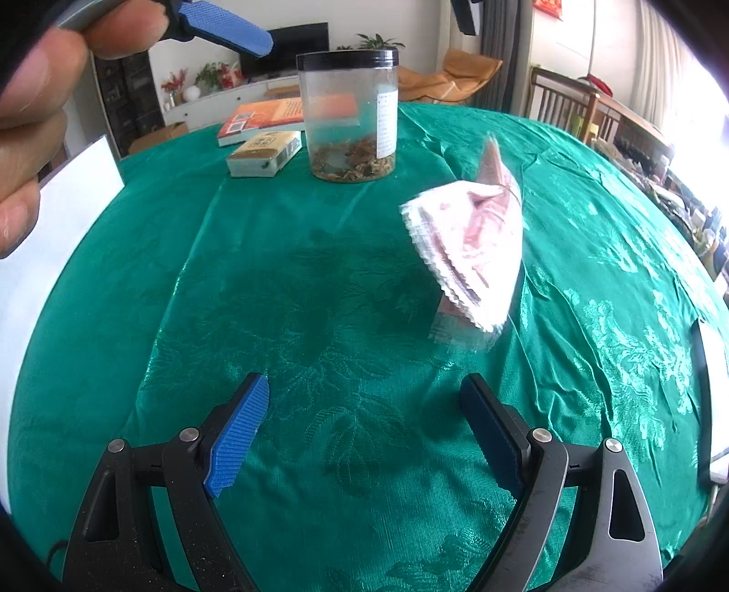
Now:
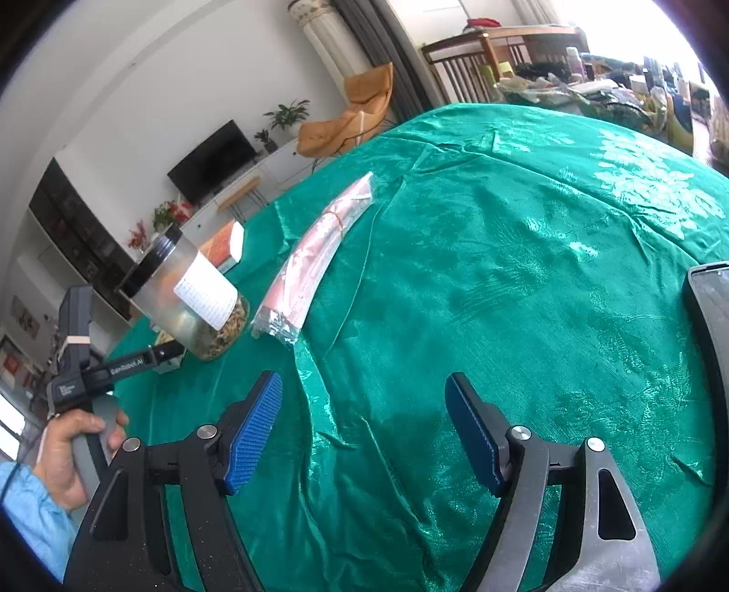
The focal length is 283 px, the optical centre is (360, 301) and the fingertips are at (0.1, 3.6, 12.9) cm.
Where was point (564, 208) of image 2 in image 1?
[643, 245]
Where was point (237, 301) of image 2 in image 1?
[394, 150]
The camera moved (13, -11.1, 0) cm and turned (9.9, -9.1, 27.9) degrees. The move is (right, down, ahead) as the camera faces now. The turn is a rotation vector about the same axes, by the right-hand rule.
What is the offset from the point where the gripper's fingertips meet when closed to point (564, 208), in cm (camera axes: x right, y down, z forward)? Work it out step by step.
Same point in image 1: (643, 245)
Lens distortion: too large to triangulate
Depth by eye: about 16.1 cm
Right of the camera: about 15.1 cm
Down from the camera: about -6.9 cm
Offset = (right, down, depth) - fingertips = (15.1, -6.9, 16.1) - (0.1, 3.6, 12.9) = (15.0, -10.5, 3.2) cm
Would closing now pinch that exact spot? no
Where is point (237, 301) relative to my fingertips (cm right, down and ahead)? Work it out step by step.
Same point in image 1: (394, 150)
Lens distortion: significant, but it mostly cancels in the depth
With the camera's turn undone = (394, 150) rotated by (-9.9, 9.1, -27.9) degrees = (375, 196)
Shift in x = 375 - 237 = 138 px
Pixels from centre = 375 - 360 = 15 px
Depth = (focal length * move right - pixels from centre * move ahead) / shift = (283 * 13 - 15 * 0) / 138 = (3679 - 0) / 138 = 3679 / 138 = 26.7 cm
Right of the camera: about -12.5 cm
Down from the camera: about -0.1 cm
Offset = (right, down, depth) - fingertips = (-12.5, -0.1, 26.7) - (0.1, 3.6, 12.9) = (-12.6, -3.7, 13.8) cm
Would closing now pinch that exact spot? no
